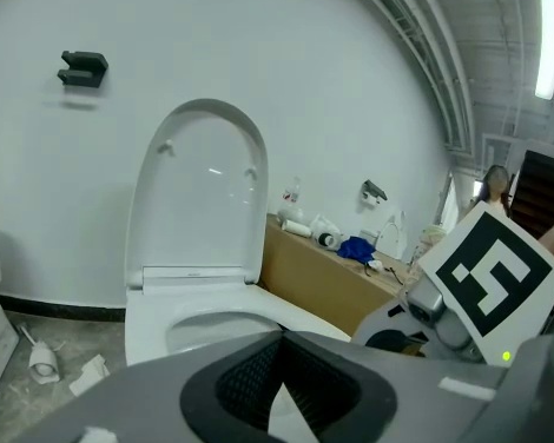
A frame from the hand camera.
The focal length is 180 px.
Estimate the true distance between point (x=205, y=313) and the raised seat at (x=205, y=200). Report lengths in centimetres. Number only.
30.1

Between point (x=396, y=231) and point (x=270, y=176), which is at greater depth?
point (x=396, y=231)

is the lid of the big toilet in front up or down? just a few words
it's up

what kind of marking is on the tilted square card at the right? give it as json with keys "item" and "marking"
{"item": "tilted square card", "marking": "black and white blocky square marker pattern"}

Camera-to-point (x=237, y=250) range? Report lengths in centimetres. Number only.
54.7

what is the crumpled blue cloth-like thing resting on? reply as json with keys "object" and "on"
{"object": "crumpled blue cloth-like thing", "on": "brown ledge"}

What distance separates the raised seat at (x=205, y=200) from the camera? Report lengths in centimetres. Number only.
48.4

